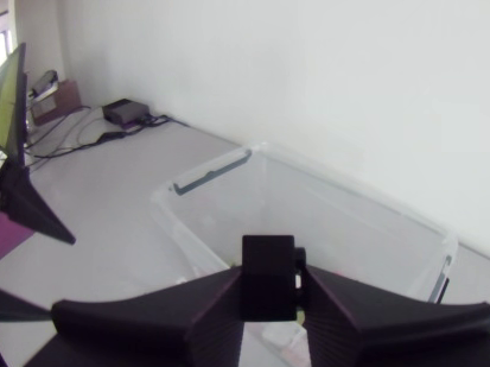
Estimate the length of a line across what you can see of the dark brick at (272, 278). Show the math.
Physical size ≈ 3.4 cm
Edges: (272, 235), (272, 321)
Size in the image = 321 - 235 = 86 px
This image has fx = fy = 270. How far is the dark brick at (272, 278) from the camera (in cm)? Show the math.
Distance = focal length × physical size / size in the image = 270 × 3.4 / 86 = 10.7 cm
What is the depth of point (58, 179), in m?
0.59
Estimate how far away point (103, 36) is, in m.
0.93
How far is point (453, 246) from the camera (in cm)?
22.3
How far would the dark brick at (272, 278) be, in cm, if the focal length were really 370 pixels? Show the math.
Distance = focal length × physical size / size in the image = 370 × 3.4 / 86 = 14.6 cm
